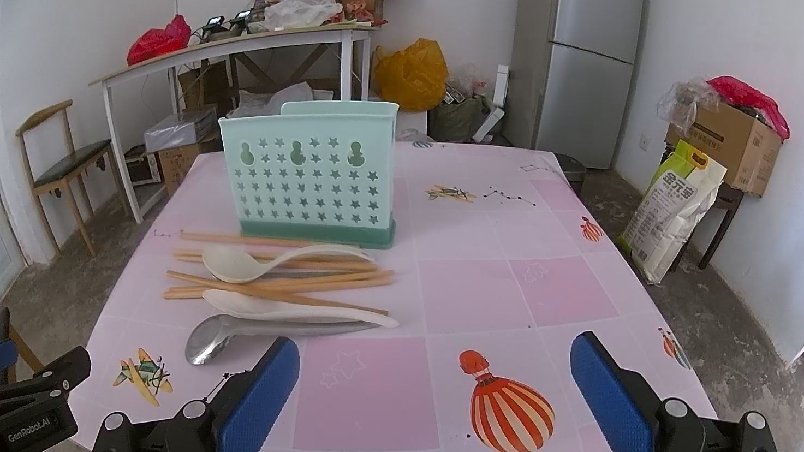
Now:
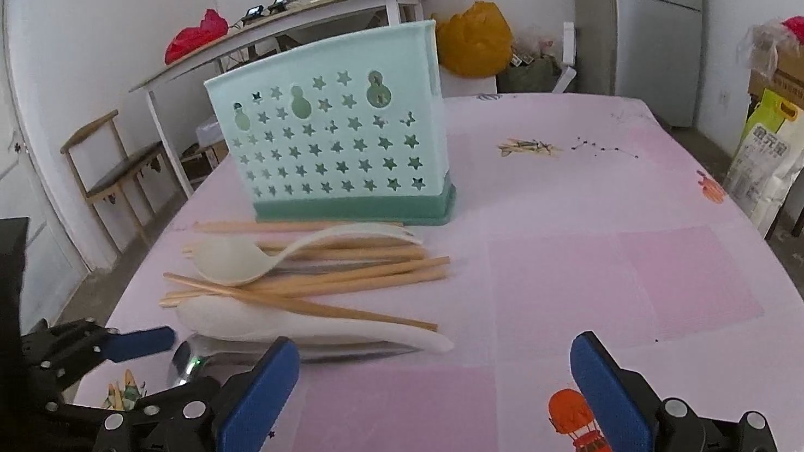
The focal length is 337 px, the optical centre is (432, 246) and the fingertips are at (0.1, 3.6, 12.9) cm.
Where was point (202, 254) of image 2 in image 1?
[210, 258]
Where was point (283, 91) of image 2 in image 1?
[285, 142]
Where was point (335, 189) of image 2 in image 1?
[312, 218]
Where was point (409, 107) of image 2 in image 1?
[375, 169]
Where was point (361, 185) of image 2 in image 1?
[332, 217]
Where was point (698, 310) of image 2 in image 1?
[563, 310]
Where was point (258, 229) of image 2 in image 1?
[244, 241]
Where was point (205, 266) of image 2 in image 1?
[215, 268]
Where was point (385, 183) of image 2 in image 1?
[349, 217]
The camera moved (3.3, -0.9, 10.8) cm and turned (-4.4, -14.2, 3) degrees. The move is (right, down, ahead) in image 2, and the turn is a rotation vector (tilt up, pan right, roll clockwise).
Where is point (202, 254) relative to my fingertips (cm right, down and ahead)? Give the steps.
Match in image 1: (210, 258)
Lens distortion: significant, but it mostly cancels in the depth
With the camera's turn undone = (210, 258) rotated by (4.4, 14.2, -3) degrees = (315, 240)
Shift in x = 315 - 202 = 113 px
Pixels from centre = 315 - 432 = -117 px
Depth = (focal length × move right - pixels from centre × move ahead) / shift = (337 × 3.3 - (-117) × 10.8) / 113 = (1112.1 - (-1263.6)) / 113 = 2375.7 / 113 = 21.0 cm
Right of the camera ≈ -17.3 cm
Down from the camera ≈ 0.6 cm
From the fingertips = (right, down, depth) - fingertips = (-17.3, 0.6, 21.0) - (0.1, 3.6, 12.9) = (-17.4, -3.0, 8.1) cm
Between the fingers? no
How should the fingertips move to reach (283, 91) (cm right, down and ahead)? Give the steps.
Match in image 1: (285, 142)
Lens distortion: significant, but it mostly cancels in the depth
With the camera's turn undone = (285, 142) rotated by (4.4, 14.2, -3) degrees = (369, 127)
Shift in x = 369 - 283 = 86 px
Pixels from centre = 369 - 432 = -63 px
Depth = (focal length × move right - pixels from centre × move ahead) / shift = (337 × 3.3 - (-63) × 10.8) / 86 = (1112.1 - (-680.4)) / 86 = 1792.5 / 86 = 20.8 cm
Right of the camera ≈ -10.7 cm
Down from the camera ≈ -11.2 cm
From the fingertips = (right, down, depth) - fingertips = (-10.7, -11.2, 20.8) - (0.1, 3.6, 12.9) = (-10.8, -14.8, 7.9) cm
Between the fingers? no
